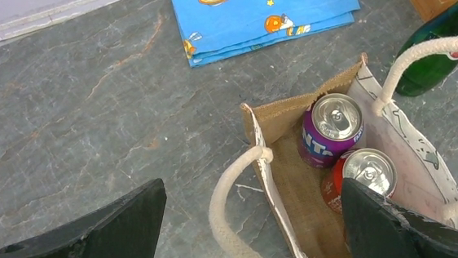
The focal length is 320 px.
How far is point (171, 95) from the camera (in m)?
0.476
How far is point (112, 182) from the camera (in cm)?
44.0
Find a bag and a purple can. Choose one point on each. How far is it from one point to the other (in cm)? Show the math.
Bag: pixel (427, 190), depth ≈ 31.3 cm
Purple can: pixel (333, 121), depth ≈ 33.3 cm
Offset in the image plane ≈ 11.3 cm
Depth offset = 33.3 − 31.3 = 2.0 cm
Total distance = √(offset in the image plane² + depth offset²) = √(11.3² + 2.0²) = 11.5 cm
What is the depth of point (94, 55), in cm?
50.1
